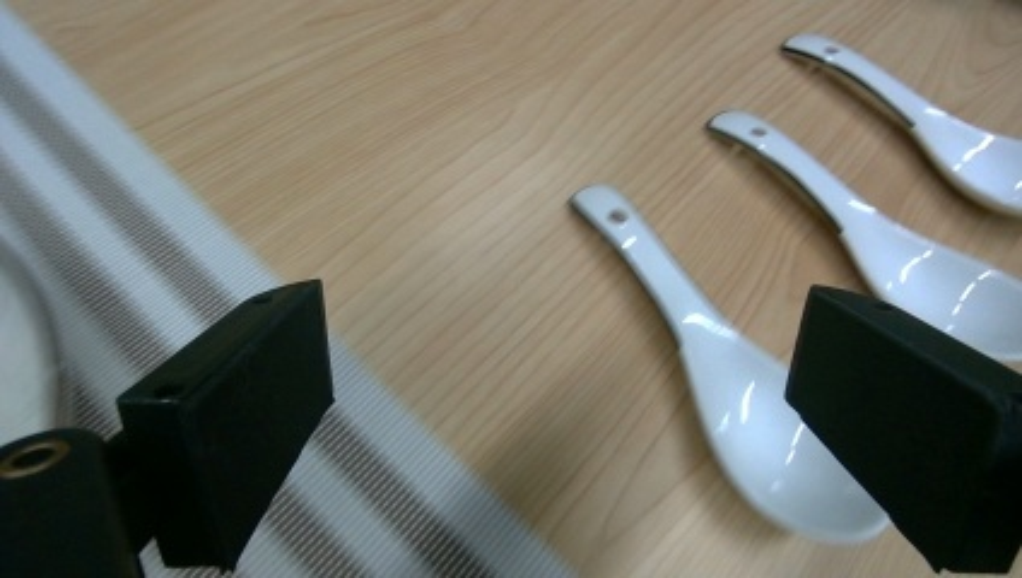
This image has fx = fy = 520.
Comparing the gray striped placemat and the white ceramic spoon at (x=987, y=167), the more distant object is the white ceramic spoon.
